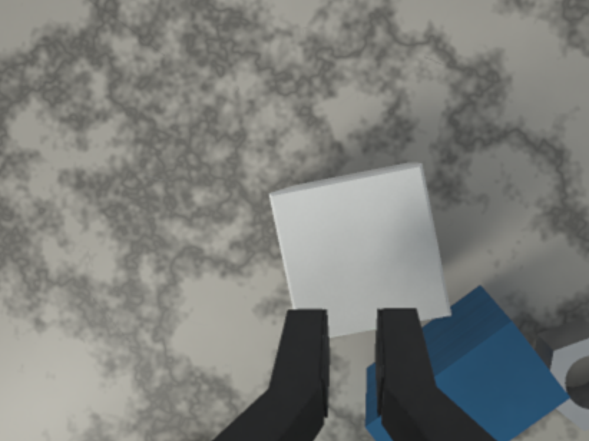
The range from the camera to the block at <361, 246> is 13.8 cm.
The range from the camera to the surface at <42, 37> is 19.5 cm.
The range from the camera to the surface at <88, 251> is 20.4 cm.
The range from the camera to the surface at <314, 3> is 17.5 cm.
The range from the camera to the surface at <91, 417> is 21.3 cm.
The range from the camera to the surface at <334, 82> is 17.8 cm.
